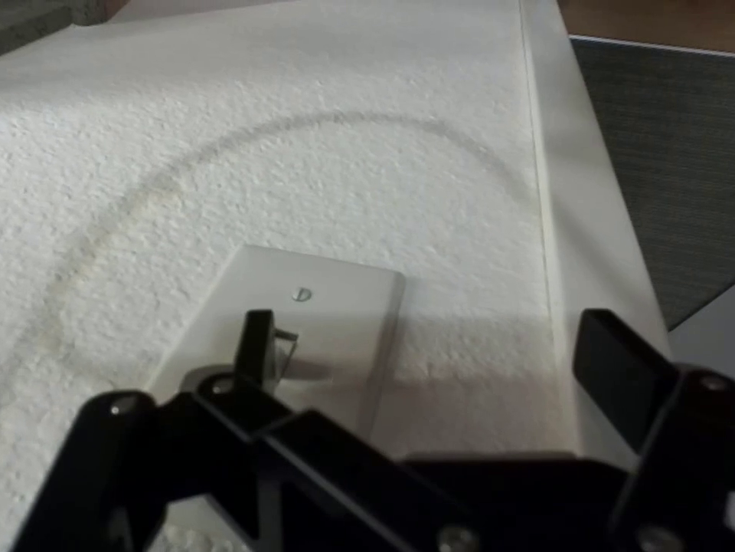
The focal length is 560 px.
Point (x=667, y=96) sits 125.2 cm from the camera.
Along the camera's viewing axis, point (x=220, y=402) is 10.7 cm out.
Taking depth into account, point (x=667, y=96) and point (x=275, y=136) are 119.7 cm apart.
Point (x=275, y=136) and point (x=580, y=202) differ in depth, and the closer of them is point (x=580, y=202).
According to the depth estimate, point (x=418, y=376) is 18.3 cm from the camera.
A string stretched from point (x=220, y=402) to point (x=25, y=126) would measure 28.0 cm.
